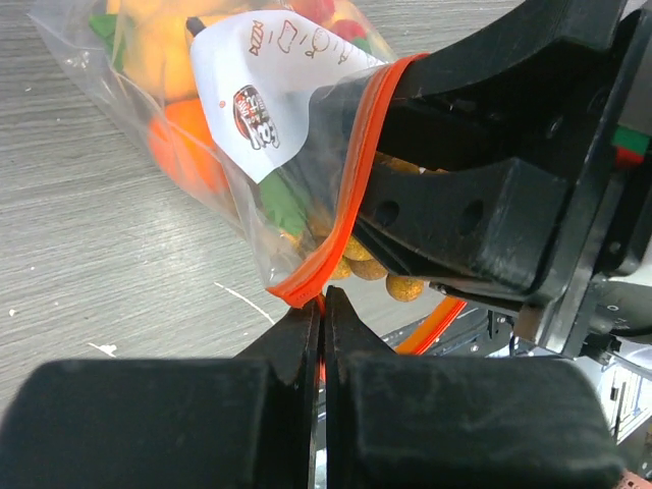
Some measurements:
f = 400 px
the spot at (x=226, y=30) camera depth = 5.1 in.
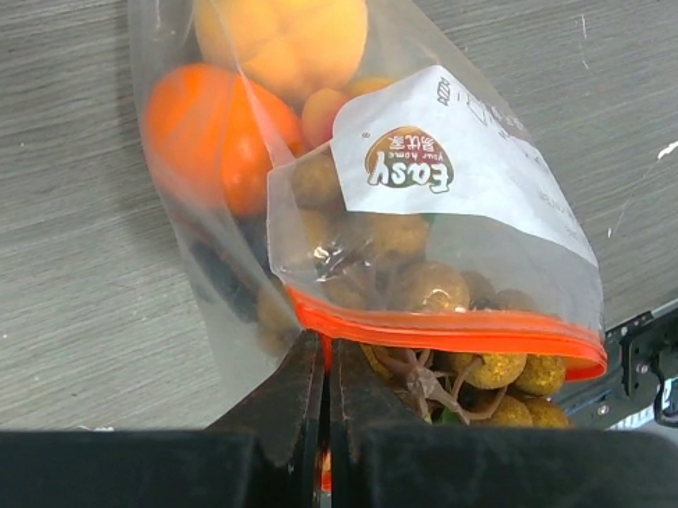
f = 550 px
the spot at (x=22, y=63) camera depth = 10.4 in.
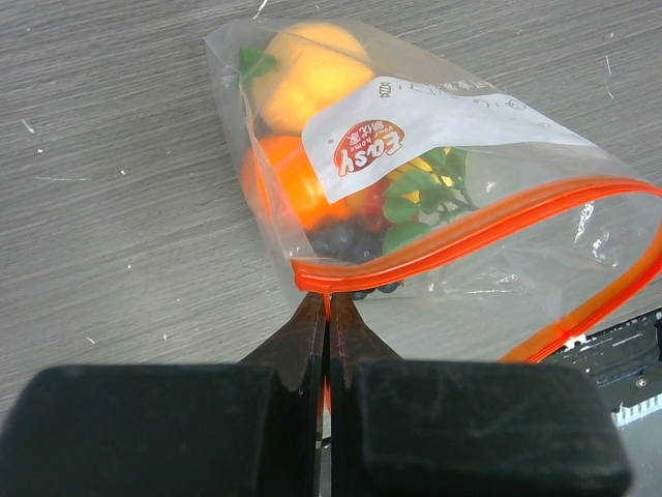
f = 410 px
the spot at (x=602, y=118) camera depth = 14.8 in.
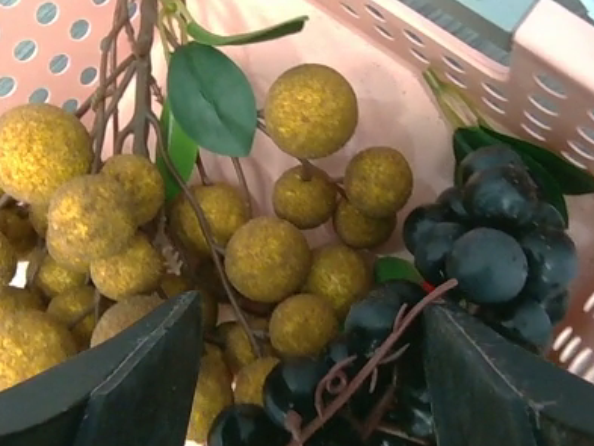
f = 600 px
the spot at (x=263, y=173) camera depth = 8.8 in.
